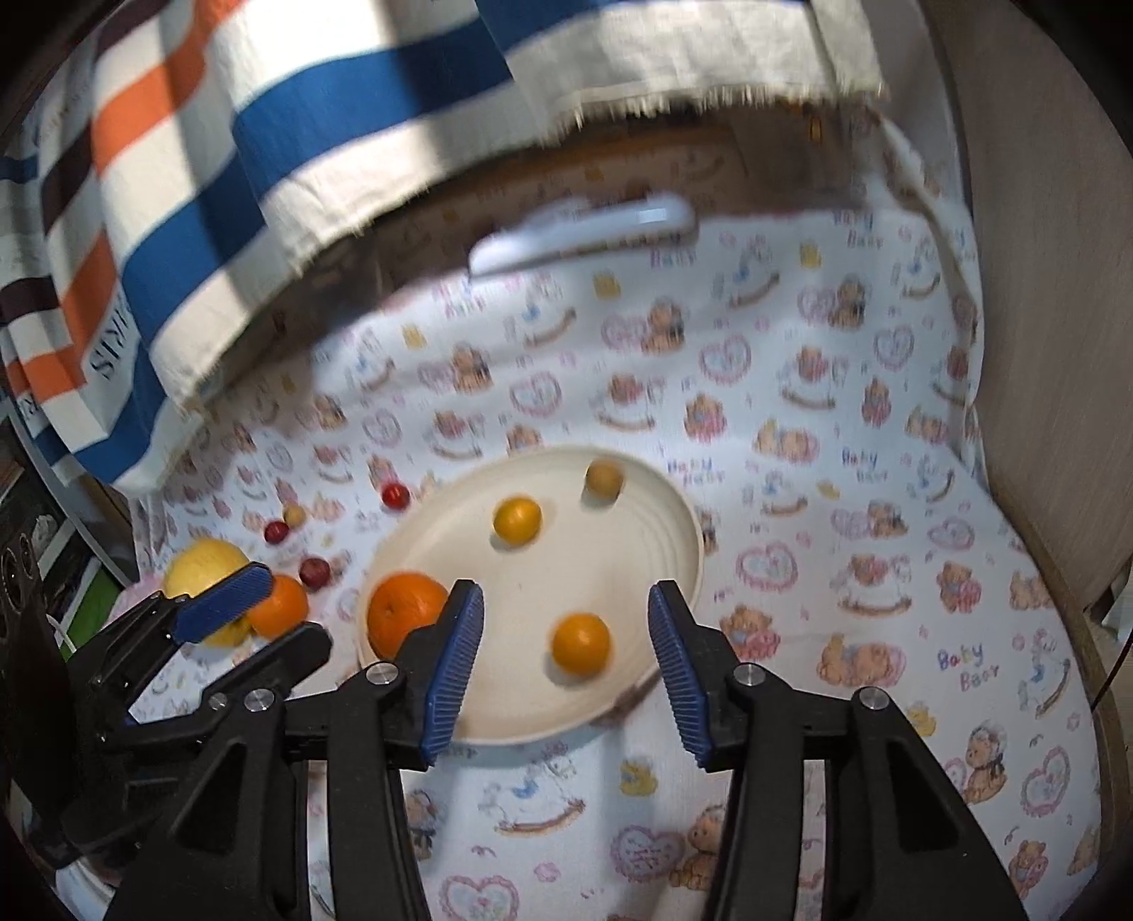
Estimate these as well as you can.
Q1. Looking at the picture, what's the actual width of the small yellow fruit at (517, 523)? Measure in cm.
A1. approx. 3 centimeters

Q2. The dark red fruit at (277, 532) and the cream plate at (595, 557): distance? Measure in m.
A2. approx. 0.32 meters

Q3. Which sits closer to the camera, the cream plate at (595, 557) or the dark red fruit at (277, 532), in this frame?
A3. the cream plate

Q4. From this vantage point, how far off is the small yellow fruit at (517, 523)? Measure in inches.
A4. approx. 10 inches

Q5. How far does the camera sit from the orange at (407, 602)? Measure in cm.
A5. approx. 20 centimeters

